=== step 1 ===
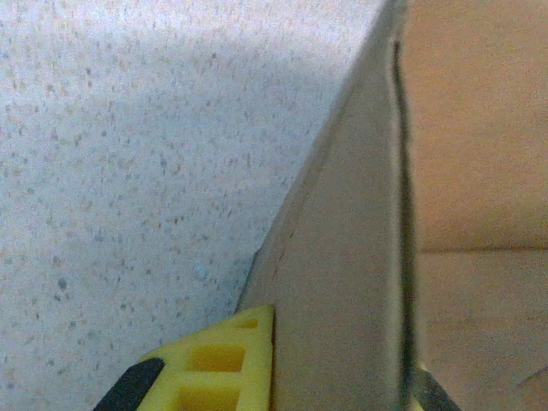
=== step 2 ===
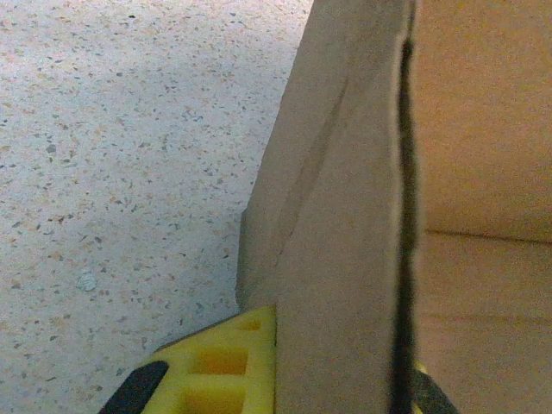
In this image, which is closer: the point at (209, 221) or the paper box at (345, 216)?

paper box at (345, 216)

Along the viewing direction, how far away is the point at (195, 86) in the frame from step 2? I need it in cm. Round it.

22

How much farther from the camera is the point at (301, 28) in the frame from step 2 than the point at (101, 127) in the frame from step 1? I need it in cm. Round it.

8

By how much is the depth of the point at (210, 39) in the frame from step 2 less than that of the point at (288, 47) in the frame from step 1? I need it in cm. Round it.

7

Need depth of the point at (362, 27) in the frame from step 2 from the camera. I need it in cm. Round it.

7

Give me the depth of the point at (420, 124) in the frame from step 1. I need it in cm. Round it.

13

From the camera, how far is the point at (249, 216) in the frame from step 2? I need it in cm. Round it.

16

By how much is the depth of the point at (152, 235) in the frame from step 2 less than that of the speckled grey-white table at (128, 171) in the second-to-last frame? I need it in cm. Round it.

3

